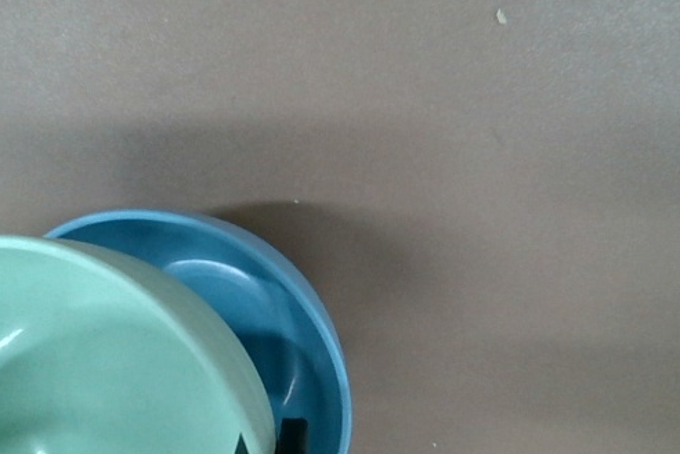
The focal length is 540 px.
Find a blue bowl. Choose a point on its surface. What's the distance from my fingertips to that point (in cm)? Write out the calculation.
Where the fingertips would meet: pixel (275, 447), depth ≈ 16.4 cm
Blue bowl: pixel (279, 320), depth ≈ 21.0 cm
Forward = object depth − fingertip depth = 21.0 − 16.4 = 4.6 cm
Right of the fingertips ≈ -0.1 cm
Down from the fingertips ≈ -3.3 cm
Straight-line distance = √(forward² + right² + down²) = √(4.6² + (-0.1)² + (-3.3)²) = 5.7 cm
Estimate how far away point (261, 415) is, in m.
0.138
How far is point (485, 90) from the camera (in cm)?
18.5
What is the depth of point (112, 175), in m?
0.220
